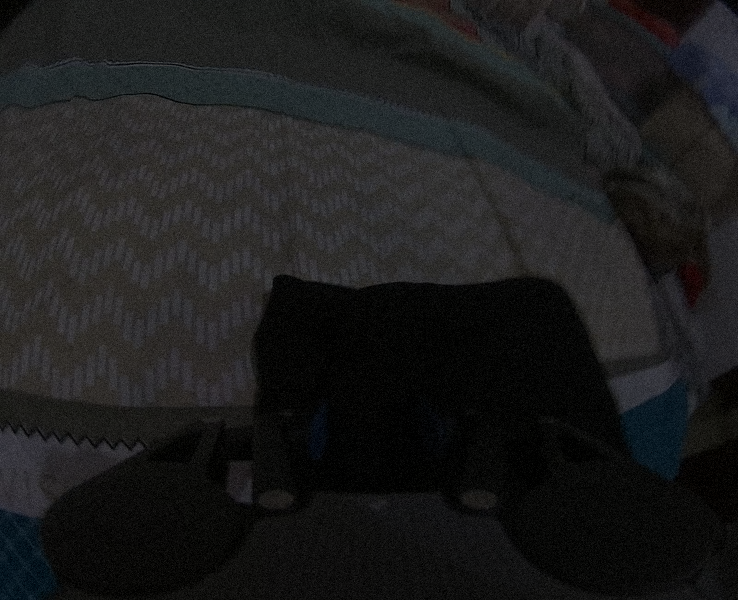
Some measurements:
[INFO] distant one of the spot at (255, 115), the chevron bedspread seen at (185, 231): The spot at (255, 115).
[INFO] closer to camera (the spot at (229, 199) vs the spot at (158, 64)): The spot at (229, 199).
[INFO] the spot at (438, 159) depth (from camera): 34.7cm.
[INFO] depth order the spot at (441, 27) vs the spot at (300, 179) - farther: The spot at (441, 27).
